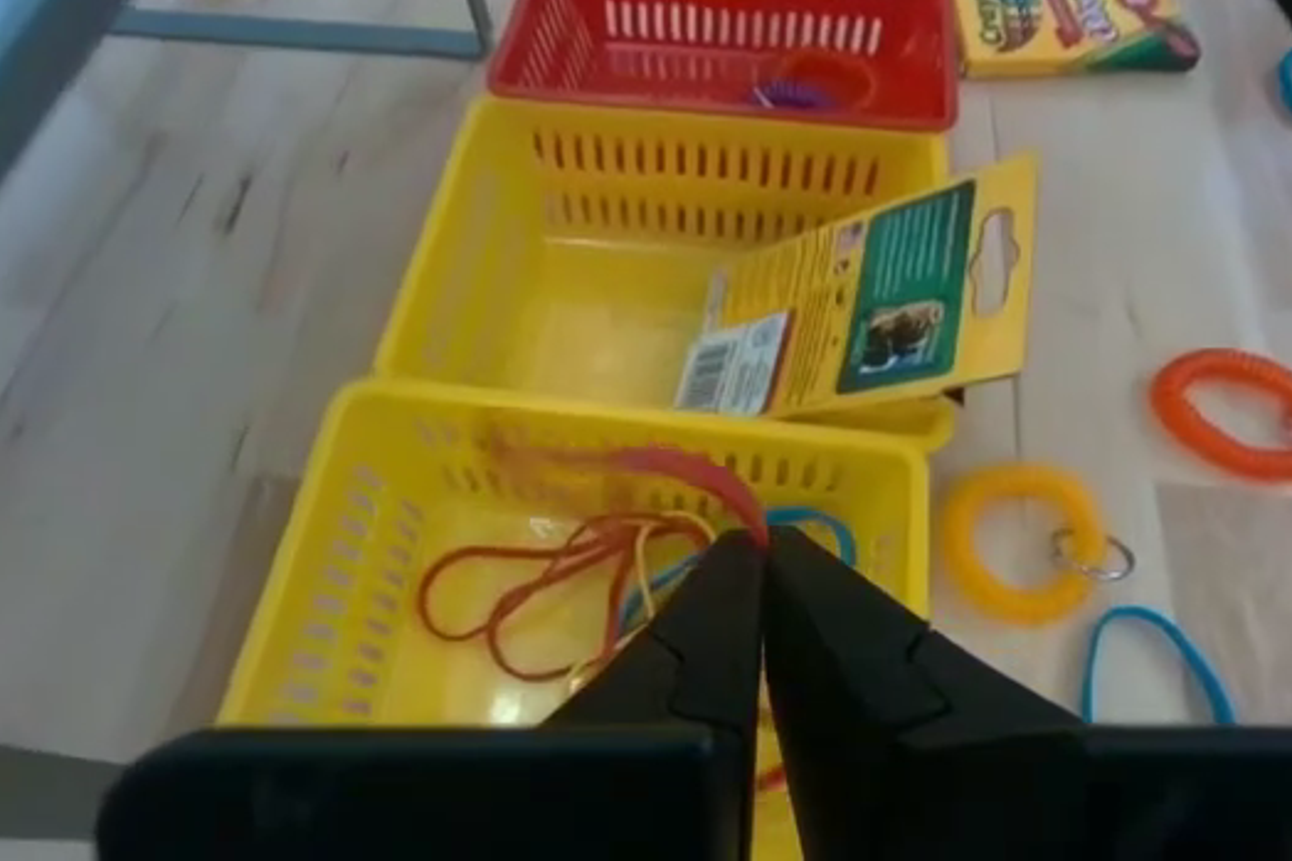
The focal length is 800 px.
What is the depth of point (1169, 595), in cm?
23.9
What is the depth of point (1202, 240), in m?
0.300
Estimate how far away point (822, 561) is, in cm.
9.2
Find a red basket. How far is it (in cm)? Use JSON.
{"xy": [696, 43], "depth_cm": 34.7}
